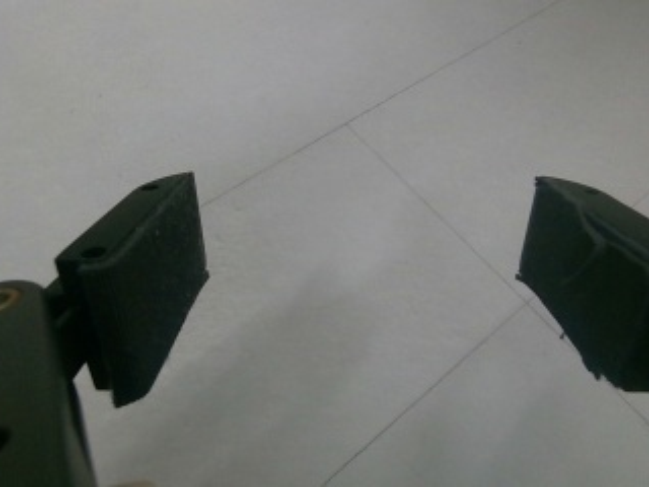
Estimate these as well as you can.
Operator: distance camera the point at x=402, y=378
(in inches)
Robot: 4.6 inches or so.
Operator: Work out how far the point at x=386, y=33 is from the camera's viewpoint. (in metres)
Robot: I'd estimate 0.182 metres.
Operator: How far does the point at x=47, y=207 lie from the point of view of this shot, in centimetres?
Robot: That's 13.8 centimetres.
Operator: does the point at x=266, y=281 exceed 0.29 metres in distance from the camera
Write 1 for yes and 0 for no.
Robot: 0
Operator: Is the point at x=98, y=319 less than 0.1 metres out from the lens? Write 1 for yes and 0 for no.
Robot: 1
